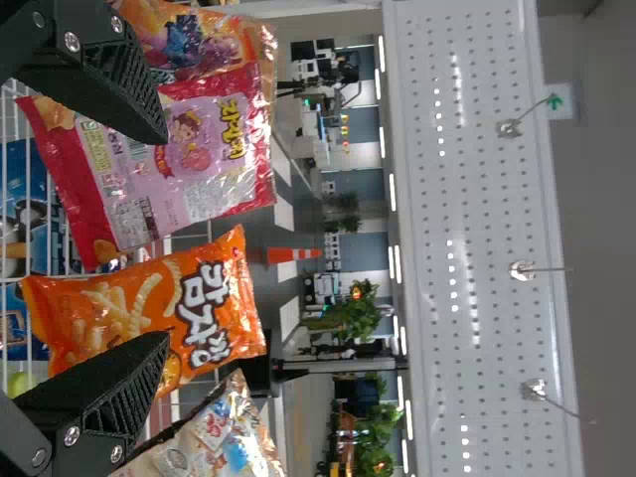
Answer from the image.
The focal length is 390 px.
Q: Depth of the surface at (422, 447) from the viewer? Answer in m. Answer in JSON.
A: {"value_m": 0.458}
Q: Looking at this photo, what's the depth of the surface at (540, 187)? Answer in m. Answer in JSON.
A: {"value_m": 0.472}
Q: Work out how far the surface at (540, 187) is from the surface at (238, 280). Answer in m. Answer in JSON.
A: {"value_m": 0.380}
